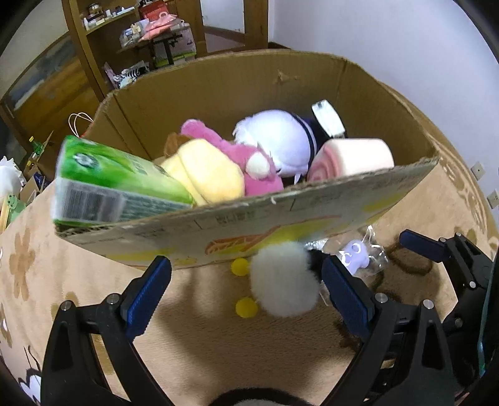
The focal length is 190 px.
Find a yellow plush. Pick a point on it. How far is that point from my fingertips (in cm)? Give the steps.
Where the fingertips would meet: at (246, 254), depth ≈ 13.1 cm
Yellow plush: at (210, 176), depth ≈ 10.3 cm
Ahead = object depth - fingertip depth = 10.3 - 13.1 = -2.8 cm
Right of the fingertips ≈ -1.9 cm
Down from the fingertips ≈ -4.9 cm
Total distance = √(ahead² + right² + down²) = √((-2.8)² + (-1.9)² + (-4.9)²) = 6.0 cm
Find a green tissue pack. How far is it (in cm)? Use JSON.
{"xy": [103, 184], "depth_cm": 6.0}
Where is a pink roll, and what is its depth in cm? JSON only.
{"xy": [342, 157], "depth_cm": 11.0}
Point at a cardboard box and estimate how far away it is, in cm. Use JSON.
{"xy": [222, 89], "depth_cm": 15.9}
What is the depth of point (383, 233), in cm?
16.1
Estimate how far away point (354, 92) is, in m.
0.152
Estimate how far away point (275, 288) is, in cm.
11.4
